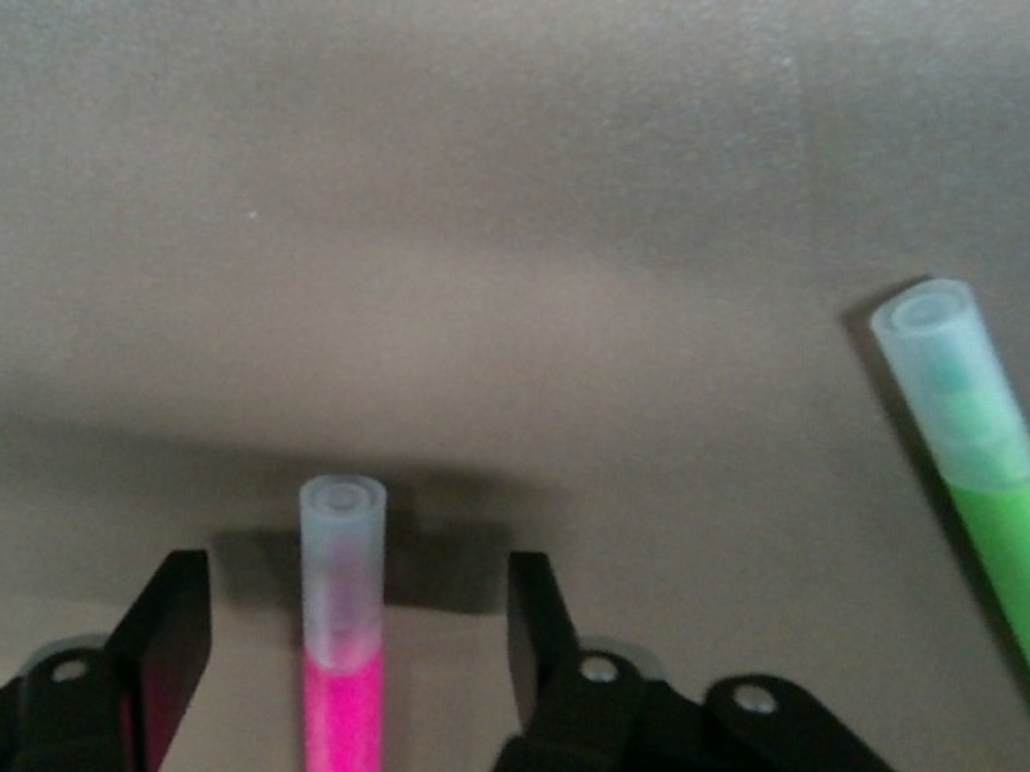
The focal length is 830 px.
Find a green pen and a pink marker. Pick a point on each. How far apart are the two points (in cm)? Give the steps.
Green pen: at (930, 331), depth ≈ 13.3 cm
Pink marker: at (340, 506), depth ≈ 15.1 cm
Gap across the image ≈ 10.3 cm
Depth gap = 15.1 - 13.3 = 1.8 cm
Straight-line distance = sqrt(gap across the image^2 + depth gap^2) = sqrt(10.3^2 + 1.8^2) = 10.5 cm
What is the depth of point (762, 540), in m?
0.156
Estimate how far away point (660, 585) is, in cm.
16.0
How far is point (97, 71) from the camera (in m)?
0.128
